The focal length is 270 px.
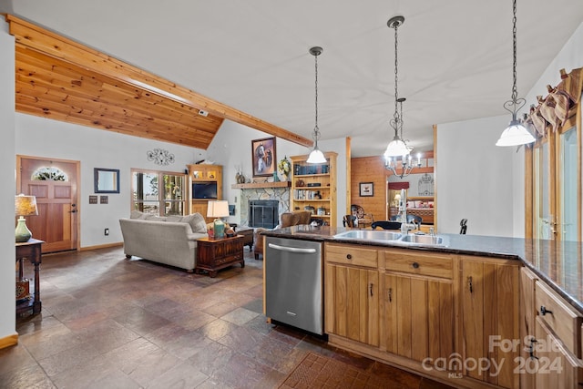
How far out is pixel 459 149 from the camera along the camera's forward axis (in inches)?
188

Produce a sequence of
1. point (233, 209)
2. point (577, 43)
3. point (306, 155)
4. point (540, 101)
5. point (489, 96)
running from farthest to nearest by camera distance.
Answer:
1. point (233, 209)
2. point (306, 155)
3. point (489, 96)
4. point (540, 101)
5. point (577, 43)

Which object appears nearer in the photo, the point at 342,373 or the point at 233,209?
the point at 342,373

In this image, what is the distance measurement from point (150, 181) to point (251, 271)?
4808 millimetres

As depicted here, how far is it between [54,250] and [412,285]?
6965 millimetres

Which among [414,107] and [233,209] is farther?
[233,209]

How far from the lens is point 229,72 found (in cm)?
300

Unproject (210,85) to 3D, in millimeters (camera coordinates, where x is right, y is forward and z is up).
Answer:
(-1014, 3352, 1375)

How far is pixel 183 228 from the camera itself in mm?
4102

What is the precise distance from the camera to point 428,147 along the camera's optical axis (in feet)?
25.4

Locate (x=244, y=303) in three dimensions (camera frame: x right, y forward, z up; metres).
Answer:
(-0.53, 3.01, -1.24)

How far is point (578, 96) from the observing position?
2035mm

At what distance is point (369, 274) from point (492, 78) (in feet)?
9.33

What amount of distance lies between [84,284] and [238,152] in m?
5.48

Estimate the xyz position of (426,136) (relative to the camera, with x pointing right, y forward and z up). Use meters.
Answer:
(3.17, 6.24, 1.37)

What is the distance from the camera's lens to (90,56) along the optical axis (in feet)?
8.39

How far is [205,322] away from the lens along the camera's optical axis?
257cm

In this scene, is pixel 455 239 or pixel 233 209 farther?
pixel 233 209

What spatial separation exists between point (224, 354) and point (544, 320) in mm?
1960

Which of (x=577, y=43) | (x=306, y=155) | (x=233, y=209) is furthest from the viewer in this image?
(x=233, y=209)

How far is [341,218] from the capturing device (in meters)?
6.31

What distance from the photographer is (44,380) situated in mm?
1740

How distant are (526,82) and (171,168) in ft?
25.8
